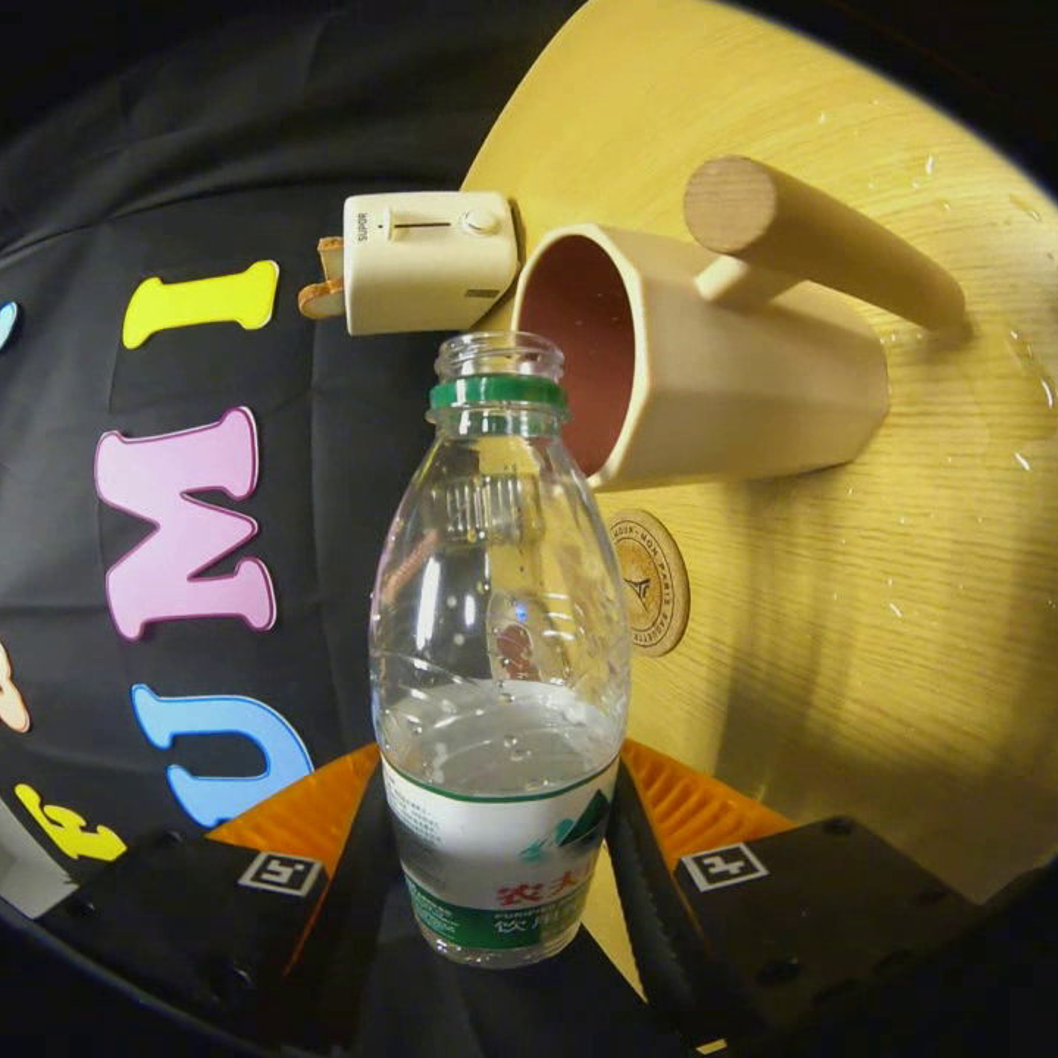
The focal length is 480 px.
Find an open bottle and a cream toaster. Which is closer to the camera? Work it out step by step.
Open bottle: at (501, 647), depth ≈ 9.3 cm
Cream toaster: at (429, 260), depth ≈ 33.0 cm
Compare the depths: 9.3 < 33.0
Answer: open bottle
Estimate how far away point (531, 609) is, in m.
0.094
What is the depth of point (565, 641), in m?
0.095
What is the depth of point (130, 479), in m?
0.531
